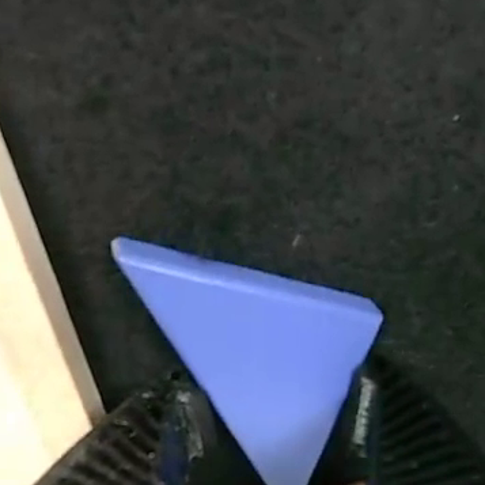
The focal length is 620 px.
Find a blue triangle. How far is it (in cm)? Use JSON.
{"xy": [273, 345], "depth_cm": 11.3}
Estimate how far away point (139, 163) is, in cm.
10.5
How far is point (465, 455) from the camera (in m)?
0.098
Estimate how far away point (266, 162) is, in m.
0.108
